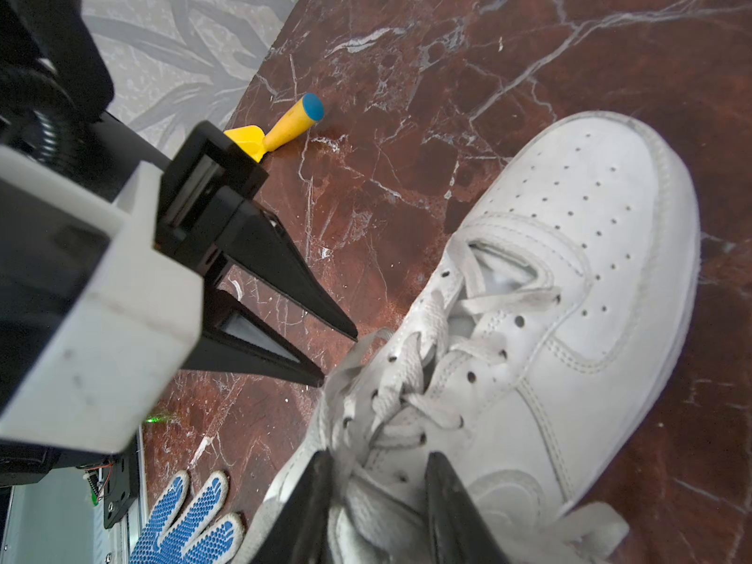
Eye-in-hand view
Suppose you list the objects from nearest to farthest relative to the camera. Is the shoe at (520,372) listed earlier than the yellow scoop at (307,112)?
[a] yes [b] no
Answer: [a]
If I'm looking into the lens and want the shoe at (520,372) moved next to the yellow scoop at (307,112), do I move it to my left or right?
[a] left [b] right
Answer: [b]
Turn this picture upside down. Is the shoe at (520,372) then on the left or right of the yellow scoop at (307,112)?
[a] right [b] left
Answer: [b]
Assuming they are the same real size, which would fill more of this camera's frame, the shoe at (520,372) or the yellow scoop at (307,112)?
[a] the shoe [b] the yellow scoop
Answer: [a]
